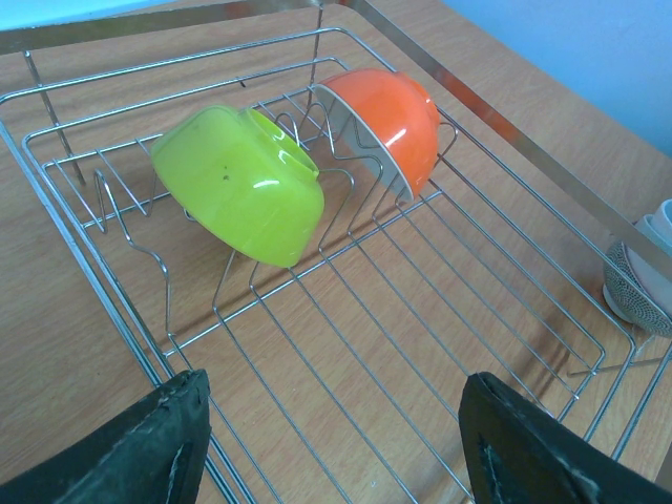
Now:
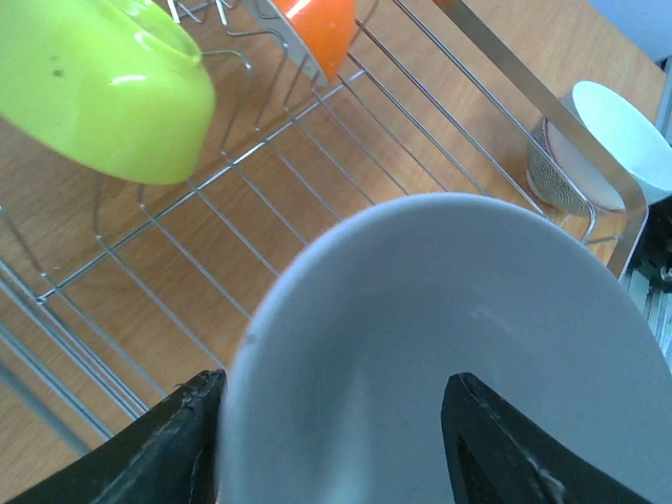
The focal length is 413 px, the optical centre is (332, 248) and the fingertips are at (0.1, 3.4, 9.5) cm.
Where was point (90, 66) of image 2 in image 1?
[246, 173]
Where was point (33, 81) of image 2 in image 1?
[209, 182]
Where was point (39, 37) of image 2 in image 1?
[218, 153]
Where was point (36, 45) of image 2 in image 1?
[216, 158]
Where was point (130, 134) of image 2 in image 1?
[263, 223]
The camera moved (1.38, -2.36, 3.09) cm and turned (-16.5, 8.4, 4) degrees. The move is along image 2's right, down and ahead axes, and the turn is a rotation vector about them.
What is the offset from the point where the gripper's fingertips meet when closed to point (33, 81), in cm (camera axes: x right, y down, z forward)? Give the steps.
Match in image 1: (209, 182)
Lens distortion: small
Corrected for the turn = (209, 182) rotated by (16.5, -8.4, -4) degrees = (114, 55)
Parallax in x = 114 − 33 = 81 px
Pixels from centre = 114 − 332 = -218 px
Depth = (focal length × move right − pixels from centre × move ahead) / parallax = (413 × 1.38 − (-218) × 3.09) / 81 = (569.94 − (-673.62)) / 81 = 1243.56 / 81 = 15.4 cm
Right of the camera ≈ -11.4 cm
Down from the camera ≈ -6.3 cm
Offset = (right, down, depth) − fingertips = (-11.4, -6.3, 15.4) − (0.1, 3.4, 9.5) = (-11.5, -9.7, 5.9) cm
Between the fingers? no
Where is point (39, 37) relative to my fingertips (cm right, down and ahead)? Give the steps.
Match in image 1: (218, 153)
Lens distortion: small
Corrected for the turn = (218, 153) rotated by (16.5, -8.4, -4) degrees = (118, 17)
Parallax in x = 118 − 39 = 79 px
Pixels from centre = 118 − 332 = -214 px
Depth = (focal length × move right − pixels from centre × move ahead) / parallax = (413 × 1.38 − (-214) × 3.09) / 79 = (569.94 − (-661.26)) / 79 = 1231.2 / 79 = 15.6 cm
Right of the camera ≈ -11.2 cm
Down from the camera ≈ -8.1 cm
Offset = (right, down, depth) − fingertips = (-11.2, -8.1, 15.6) − (0.1, 3.4, 9.5) = (-11.3, -11.5, 6.1) cm
Between the fingers? no
